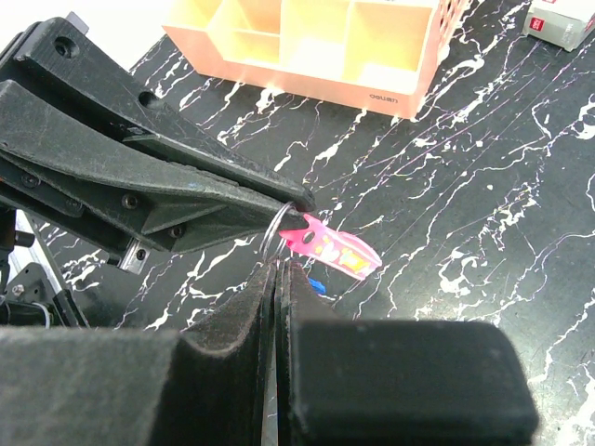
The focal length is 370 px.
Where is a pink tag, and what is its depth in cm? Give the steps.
Position in the image: (341, 251)
Opposite edges: (324, 262), (338, 232)
Apparent size = sqrt((338 - 324)^2 + (262 - 232)^2) = 33 px
True size: about 1.6 cm
Depth = focal length * true size / apparent size = 370 * 1.6 / 33 = 17.9 cm
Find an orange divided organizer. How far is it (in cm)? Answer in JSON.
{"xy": [368, 55], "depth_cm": 41.9}
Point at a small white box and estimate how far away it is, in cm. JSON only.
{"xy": [561, 22], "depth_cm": 35.3}
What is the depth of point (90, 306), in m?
0.446
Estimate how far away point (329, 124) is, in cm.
42.7
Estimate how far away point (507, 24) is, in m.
0.400
